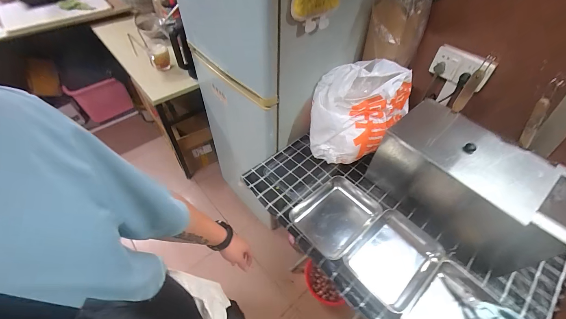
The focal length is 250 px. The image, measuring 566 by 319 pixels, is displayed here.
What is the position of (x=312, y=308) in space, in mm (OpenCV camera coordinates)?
(146, 739, 1243)

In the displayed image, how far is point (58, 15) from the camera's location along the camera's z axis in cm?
172.7

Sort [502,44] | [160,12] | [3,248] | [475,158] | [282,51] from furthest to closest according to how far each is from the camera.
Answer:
[160,12]
[282,51]
[502,44]
[475,158]
[3,248]

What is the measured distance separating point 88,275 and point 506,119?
1.088m

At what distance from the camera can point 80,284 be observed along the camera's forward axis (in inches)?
7.85

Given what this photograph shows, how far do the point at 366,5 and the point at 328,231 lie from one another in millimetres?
750

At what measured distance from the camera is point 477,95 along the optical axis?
84.5 cm

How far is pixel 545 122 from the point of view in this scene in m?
0.735

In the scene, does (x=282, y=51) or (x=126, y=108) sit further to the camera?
(x=126, y=108)

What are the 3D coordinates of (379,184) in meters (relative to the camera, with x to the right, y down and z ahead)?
(0.362, 0.093, 0.937)

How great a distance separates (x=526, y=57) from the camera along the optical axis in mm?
721

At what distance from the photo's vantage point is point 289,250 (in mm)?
1394

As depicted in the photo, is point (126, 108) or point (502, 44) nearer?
point (502, 44)

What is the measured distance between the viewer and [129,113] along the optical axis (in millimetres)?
2214

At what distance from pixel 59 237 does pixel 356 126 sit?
0.786 meters

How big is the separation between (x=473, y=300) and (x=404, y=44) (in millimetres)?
789

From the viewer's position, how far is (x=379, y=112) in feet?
2.794

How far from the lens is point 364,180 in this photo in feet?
3.036

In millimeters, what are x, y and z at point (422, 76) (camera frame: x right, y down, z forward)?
(499, -296, 898)

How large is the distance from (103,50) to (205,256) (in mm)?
1638

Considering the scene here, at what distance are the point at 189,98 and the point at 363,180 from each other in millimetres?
1138

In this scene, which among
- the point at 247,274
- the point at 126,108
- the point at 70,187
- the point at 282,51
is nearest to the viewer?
the point at 70,187

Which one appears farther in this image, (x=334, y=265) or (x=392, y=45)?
(x=392, y=45)
